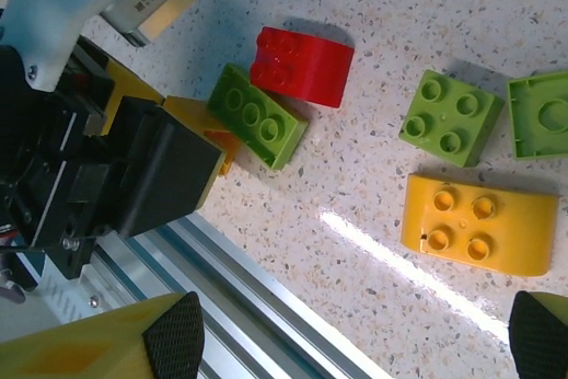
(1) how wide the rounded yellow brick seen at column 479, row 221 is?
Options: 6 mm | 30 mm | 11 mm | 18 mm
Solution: 30 mm
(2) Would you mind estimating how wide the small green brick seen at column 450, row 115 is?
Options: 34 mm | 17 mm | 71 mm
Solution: 34 mm
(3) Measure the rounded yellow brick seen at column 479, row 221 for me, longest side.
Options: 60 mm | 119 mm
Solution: 60 mm
